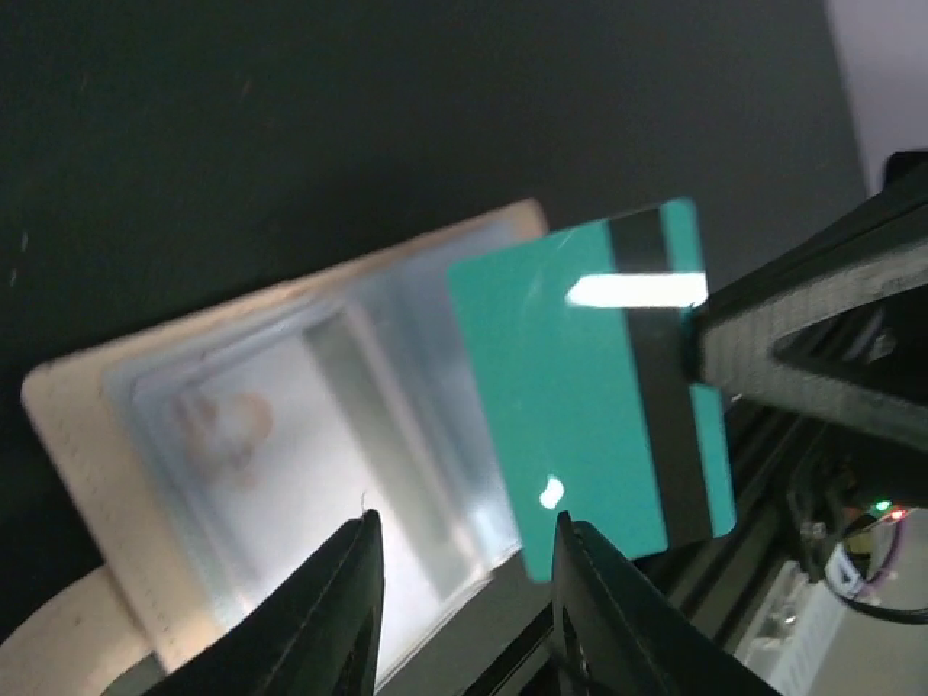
Prompt: Compute the distance along the gripper's forward axis from the finger tips to the teal credit card at pixel x=572, y=318.
A. 21 mm
B. 86 mm
C. 42 mm
Response: C. 42 mm

Prompt: If you want to line up with the teal credit card at pixel x=572, y=318, is it a left or a right move?
A. right
B. left
Response: A. right

